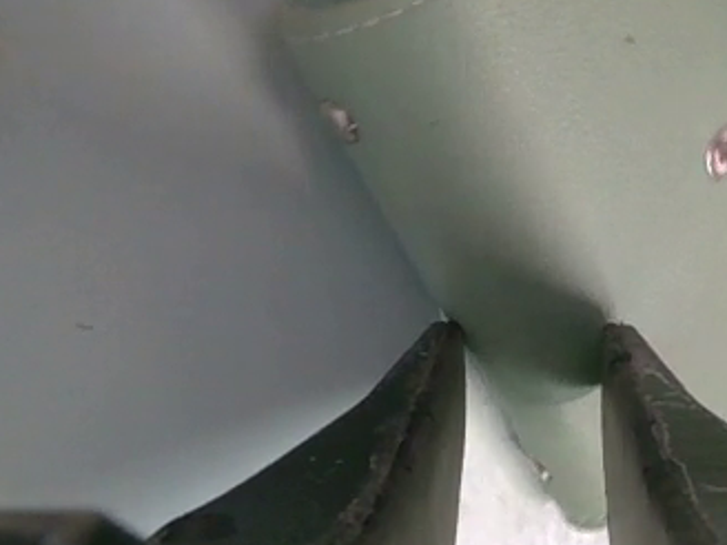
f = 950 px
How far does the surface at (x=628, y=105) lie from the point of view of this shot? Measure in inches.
That's 5 in.
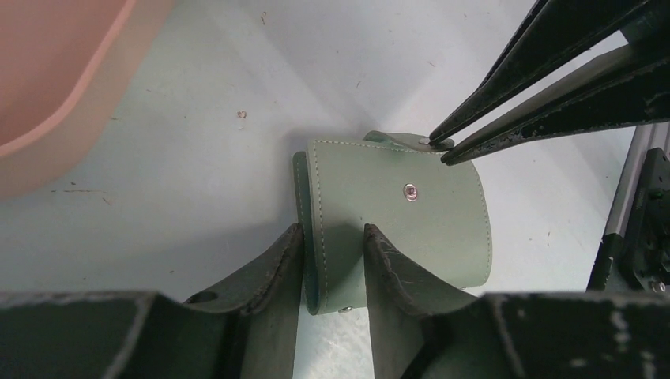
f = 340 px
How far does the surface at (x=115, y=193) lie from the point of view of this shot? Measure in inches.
That's 5 in.
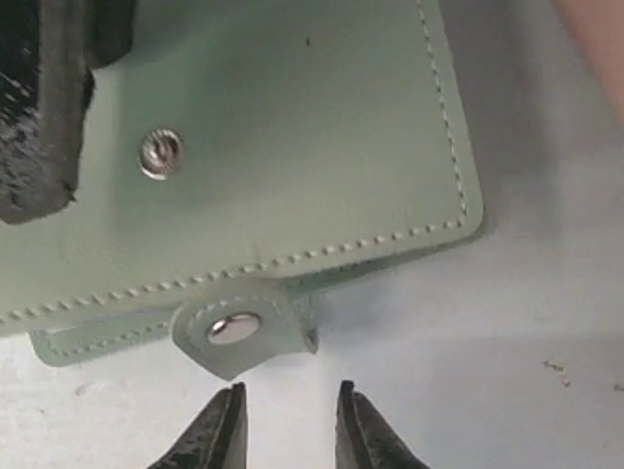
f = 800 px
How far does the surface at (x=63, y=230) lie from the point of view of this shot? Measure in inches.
That's 6 in.
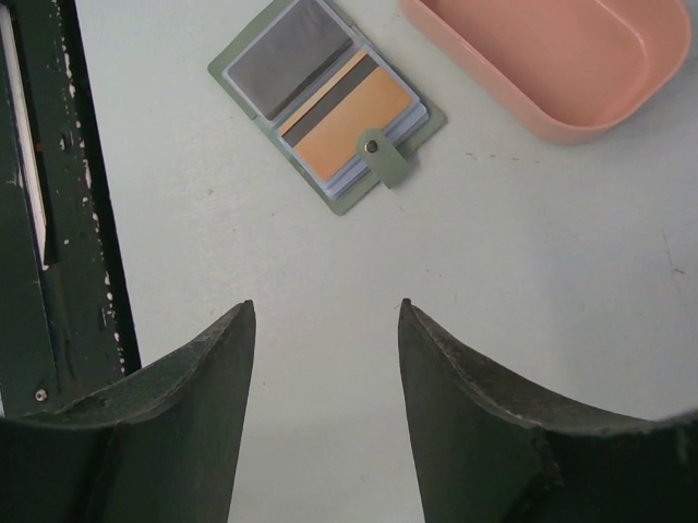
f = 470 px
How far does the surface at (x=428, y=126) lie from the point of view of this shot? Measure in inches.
That's 13 in.
